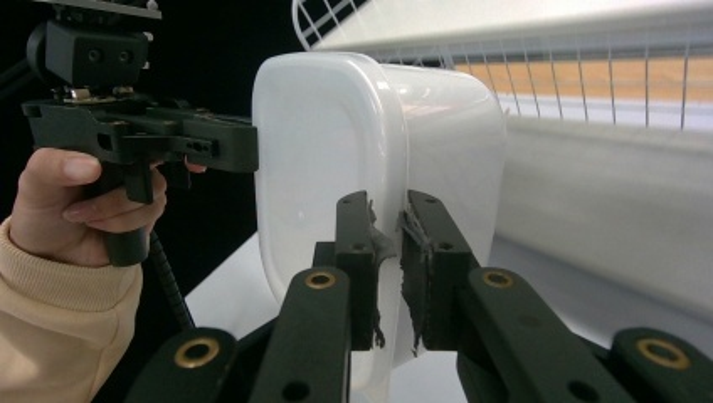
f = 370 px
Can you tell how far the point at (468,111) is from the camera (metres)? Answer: The point at (468,111) appears at a camera distance of 0.153 m.
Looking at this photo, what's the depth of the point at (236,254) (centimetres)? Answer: From where the picture was taken, the point at (236,254) is about 54.2 cm away.
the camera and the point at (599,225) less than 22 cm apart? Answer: No
